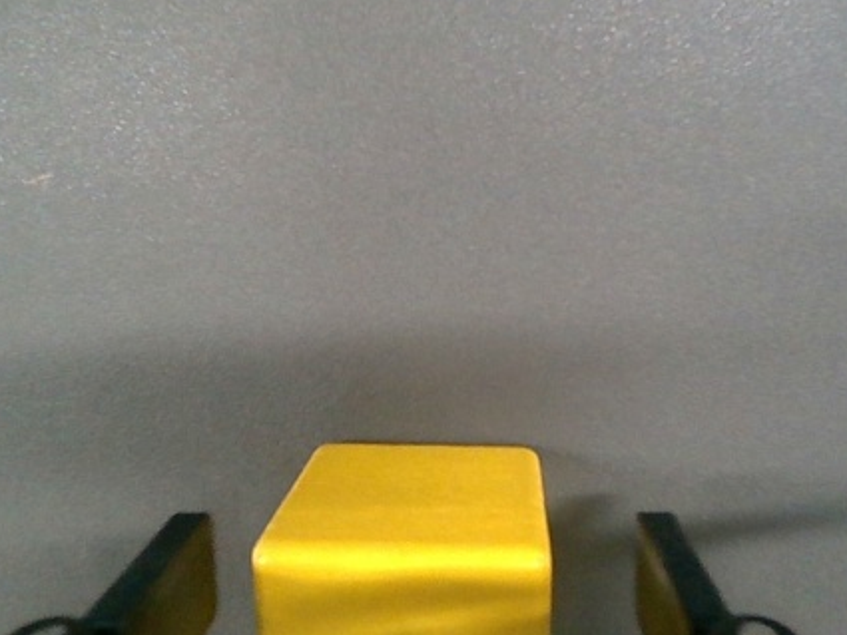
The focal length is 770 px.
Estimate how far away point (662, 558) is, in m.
0.131
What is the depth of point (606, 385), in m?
0.171
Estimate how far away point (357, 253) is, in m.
0.169
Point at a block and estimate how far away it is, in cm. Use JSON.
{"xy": [403, 558], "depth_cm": 12.4}
